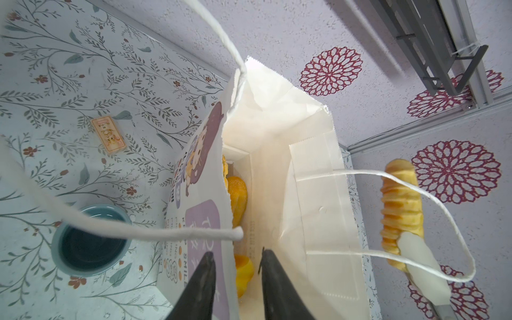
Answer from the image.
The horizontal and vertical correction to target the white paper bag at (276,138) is 5.1 centimeters right and 0.2 centimeters up.
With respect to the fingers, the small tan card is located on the left.
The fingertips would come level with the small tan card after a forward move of 23.5 centimeters.
